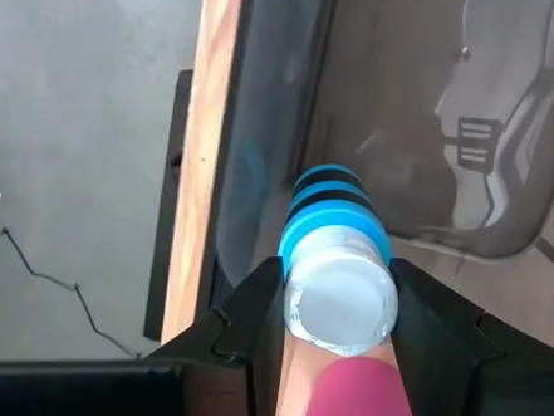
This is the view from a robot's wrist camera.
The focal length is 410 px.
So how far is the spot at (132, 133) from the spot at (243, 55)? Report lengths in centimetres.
~110.5 centimeters
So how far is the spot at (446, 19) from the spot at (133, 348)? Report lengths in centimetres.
~147.4 centimeters
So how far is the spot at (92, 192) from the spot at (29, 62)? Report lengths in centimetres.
~40.3 centimeters
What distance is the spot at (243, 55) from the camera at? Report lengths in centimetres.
~16.6 centimeters
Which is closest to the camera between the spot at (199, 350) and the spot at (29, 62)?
the spot at (199, 350)
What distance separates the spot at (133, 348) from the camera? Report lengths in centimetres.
~141.1 centimeters
